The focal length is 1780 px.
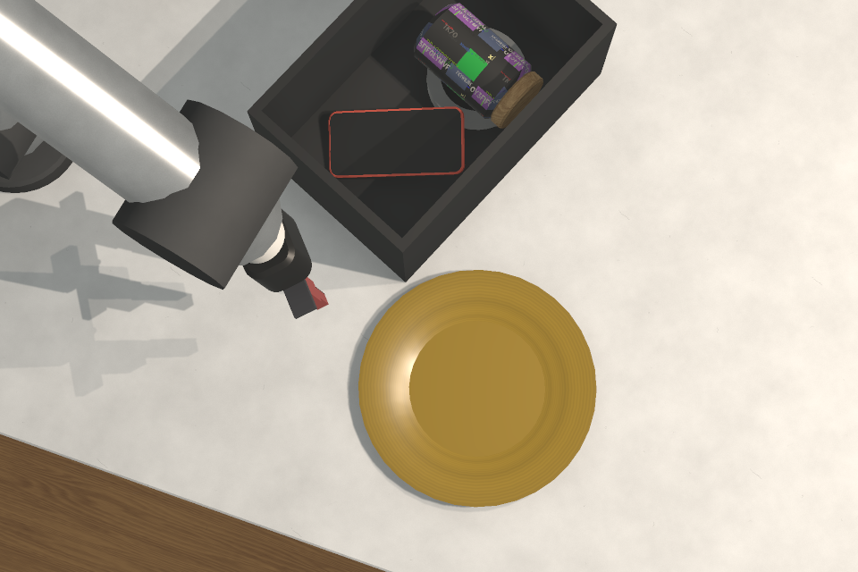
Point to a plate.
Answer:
(477,388)

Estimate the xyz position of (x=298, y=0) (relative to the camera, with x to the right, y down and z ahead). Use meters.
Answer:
(-0.138, -0.300, 1.868)

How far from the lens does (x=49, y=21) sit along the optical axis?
1298mm

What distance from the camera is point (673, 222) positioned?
182.8cm

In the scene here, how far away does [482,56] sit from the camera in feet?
5.756

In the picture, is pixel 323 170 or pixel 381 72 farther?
pixel 381 72

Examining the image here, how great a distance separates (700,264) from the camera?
1821mm

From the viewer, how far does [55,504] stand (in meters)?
2.483

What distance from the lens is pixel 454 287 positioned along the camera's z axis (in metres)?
1.804

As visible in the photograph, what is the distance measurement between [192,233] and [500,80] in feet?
1.618

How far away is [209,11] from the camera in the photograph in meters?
1.867

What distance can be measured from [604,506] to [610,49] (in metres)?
0.475

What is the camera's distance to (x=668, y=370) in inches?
70.99

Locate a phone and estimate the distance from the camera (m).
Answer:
(397, 142), 1.811 m

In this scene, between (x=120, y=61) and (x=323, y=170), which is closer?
(x=323, y=170)

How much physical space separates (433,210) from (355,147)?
0.642 feet

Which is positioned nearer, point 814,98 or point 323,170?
point 323,170

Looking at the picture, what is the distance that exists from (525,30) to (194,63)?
34.9 cm

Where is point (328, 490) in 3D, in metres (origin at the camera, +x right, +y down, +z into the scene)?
(-0.101, 0.205, 1.785)
